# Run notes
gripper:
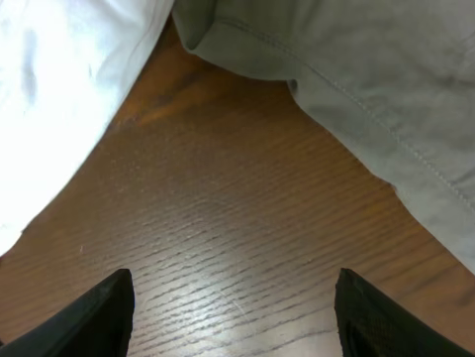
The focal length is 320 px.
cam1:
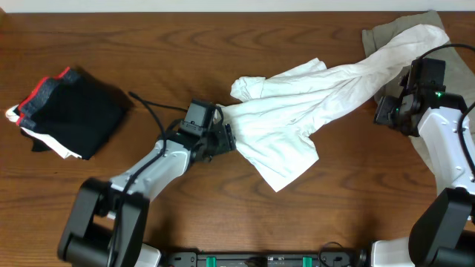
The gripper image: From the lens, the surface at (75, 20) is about 181 millimeters away.
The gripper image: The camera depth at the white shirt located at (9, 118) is 187 millimeters.
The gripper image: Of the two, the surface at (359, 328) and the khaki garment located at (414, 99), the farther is the khaki garment located at (414, 99).
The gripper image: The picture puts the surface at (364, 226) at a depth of 199 millimeters.
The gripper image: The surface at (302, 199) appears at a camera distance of 196 millimeters.
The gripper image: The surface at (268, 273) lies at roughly 202 millimeters from the camera.
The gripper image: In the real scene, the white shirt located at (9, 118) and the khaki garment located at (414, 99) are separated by 239 millimeters, point to point.
